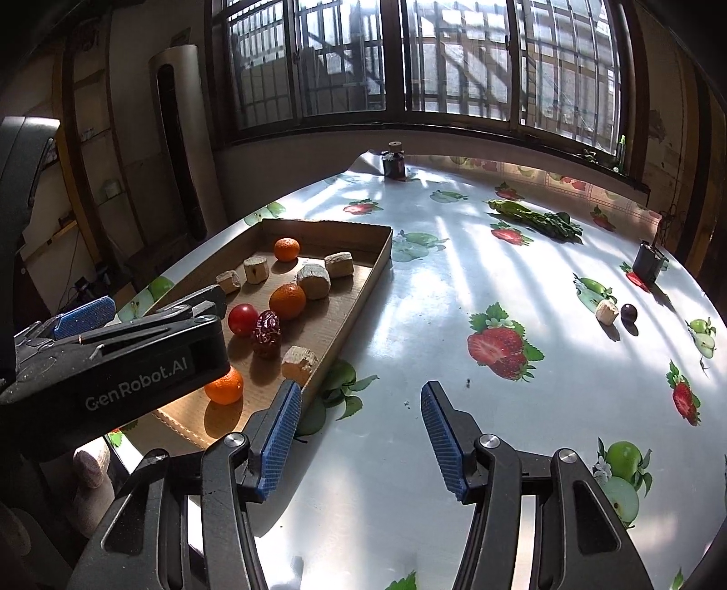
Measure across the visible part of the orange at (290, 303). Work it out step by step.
True size ≈ 3.1 cm
Edge pixels: (276, 289), (300, 313)
Size in the image = sqrt((300 - 276)^2 + (313 - 289)^2) = 34 px
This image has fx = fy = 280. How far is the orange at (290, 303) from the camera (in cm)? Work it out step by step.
Distance = focal length * true size / size in the image = 280 * 3.1 / 34 = 25.5 cm
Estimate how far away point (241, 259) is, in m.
0.364
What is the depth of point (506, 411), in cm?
17.8
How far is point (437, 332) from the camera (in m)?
0.245
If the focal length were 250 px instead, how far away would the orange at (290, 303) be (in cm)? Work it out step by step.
Distance = focal length * true size / size in the image = 250 * 3.1 / 34 = 22.8 cm
